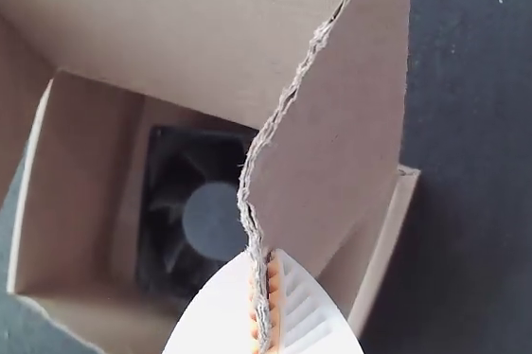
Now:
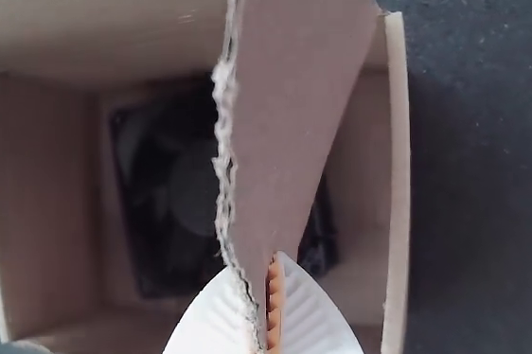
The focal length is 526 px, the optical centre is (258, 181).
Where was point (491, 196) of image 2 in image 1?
[491, 278]
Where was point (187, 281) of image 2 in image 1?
hidden
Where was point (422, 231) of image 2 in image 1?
[428, 309]
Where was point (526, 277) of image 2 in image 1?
[519, 346]
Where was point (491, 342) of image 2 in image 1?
out of view
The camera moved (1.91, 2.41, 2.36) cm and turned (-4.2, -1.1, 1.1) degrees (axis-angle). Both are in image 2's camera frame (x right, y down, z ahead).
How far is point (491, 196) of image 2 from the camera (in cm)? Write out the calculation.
In image 1: (491, 278)
Lens distortion: too large to triangulate
Estimated depth ≈ 22.8 cm
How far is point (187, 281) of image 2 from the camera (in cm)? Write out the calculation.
In image 1: hidden, so can't triangulate
Estimated depth ≈ 28.5 cm
